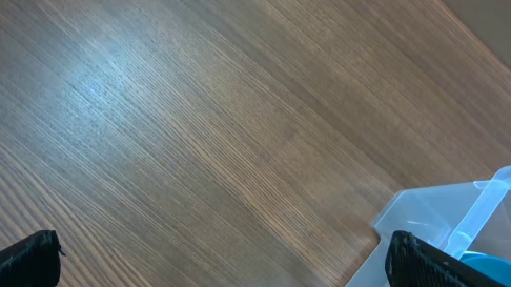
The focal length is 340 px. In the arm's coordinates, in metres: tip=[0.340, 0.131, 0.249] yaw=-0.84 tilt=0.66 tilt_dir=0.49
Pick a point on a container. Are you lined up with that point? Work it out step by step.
Container: pixel (496, 232)
Where the gripper would land, going straight down: (177, 205)
Offset right in the picture ≈ 0.313 m
Offset up in the picture ≈ -0.023 m
Picture right, in the arm's axes = (cos(yaw), sin(yaw)) = (cos(-0.84), sin(-0.84)) = (0.667, -0.745)
Picture up, in the arm's axes = (-sin(yaw), cos(yaw)) = (0.745, 0.667)
Move = offset right × picture right + offset up × picture up = 0.313 × (0.667, -0.745) + (-0.023) × (0.745, 0.667) = (0.192, -0.249) m
Target = tip + move = (0.340, 0.131) + (0.192, -0.249) = (0.532, -0.118) m
Length of the move = √(0.192² + (-0.249)²) = 0.314 m
Lined up (within 0.02 m)? 0.314 ≥ 0.02, so no
